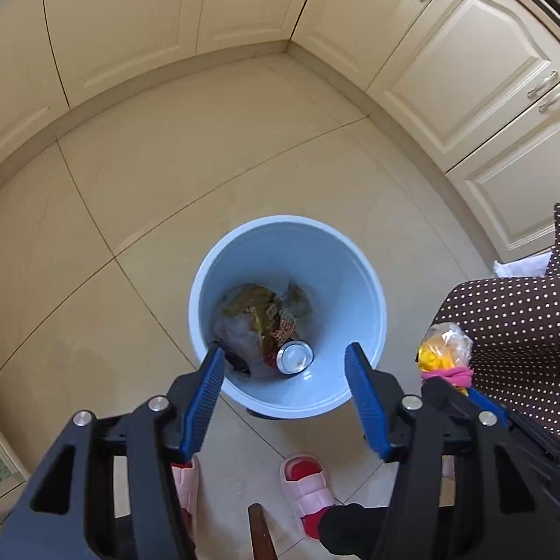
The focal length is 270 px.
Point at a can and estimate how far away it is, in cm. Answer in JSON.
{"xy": [295, 358], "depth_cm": 43.8}
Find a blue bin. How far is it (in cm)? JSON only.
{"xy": [288, 234], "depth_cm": 35.8}
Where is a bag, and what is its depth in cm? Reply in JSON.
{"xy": [444, 349], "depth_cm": 14.4}
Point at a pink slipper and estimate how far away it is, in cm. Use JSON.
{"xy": [307, 485], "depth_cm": 43.5}
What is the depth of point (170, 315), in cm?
50.6
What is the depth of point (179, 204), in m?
0.566
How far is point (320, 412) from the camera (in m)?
0.281
